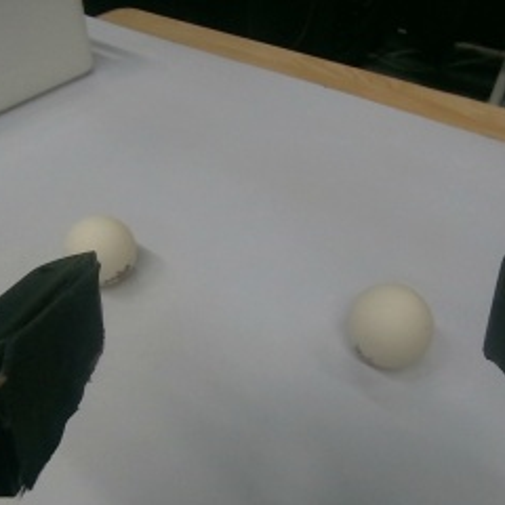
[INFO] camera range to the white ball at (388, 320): 8in
